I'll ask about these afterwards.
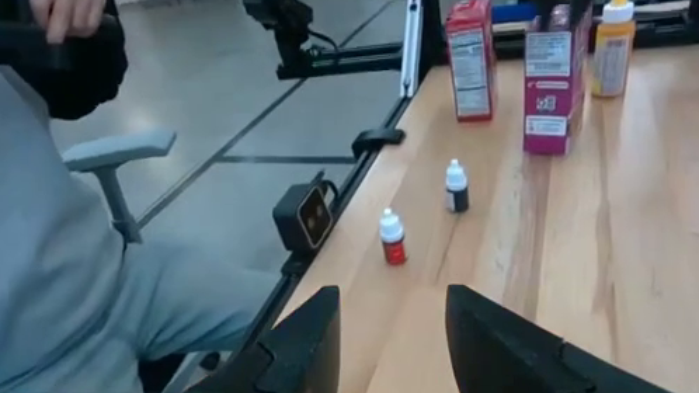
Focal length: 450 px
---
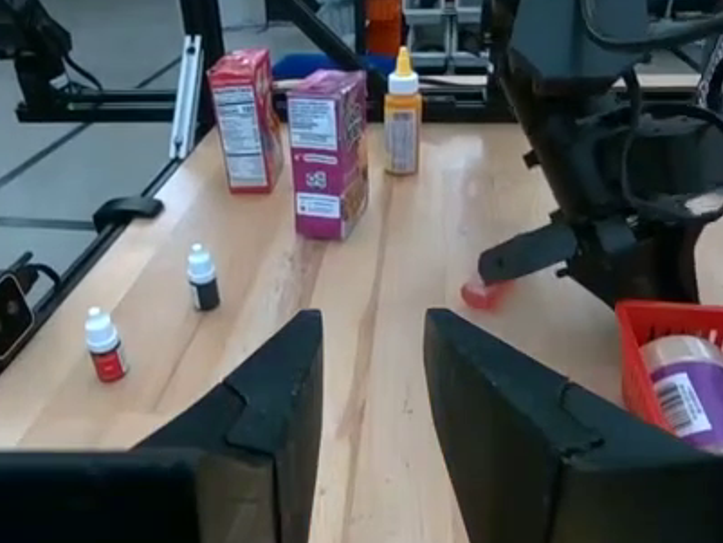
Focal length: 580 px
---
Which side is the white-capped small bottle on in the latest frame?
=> Left
